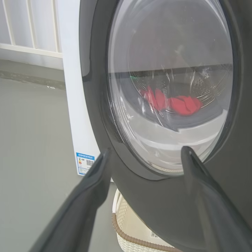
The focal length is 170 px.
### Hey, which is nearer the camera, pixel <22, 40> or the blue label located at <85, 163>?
The blue label located at <85, 163> is the nearer one.

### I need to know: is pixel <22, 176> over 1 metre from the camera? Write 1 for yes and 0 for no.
0

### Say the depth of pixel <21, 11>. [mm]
The camera is 1089 millimetres from pixel <21, 11>.

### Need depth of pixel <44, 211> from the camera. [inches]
It's about 20.8 inches away.

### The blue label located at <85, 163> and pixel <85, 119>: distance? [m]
About 0.169 metres.

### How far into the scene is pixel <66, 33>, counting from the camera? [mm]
Roughly 418 millimetres.

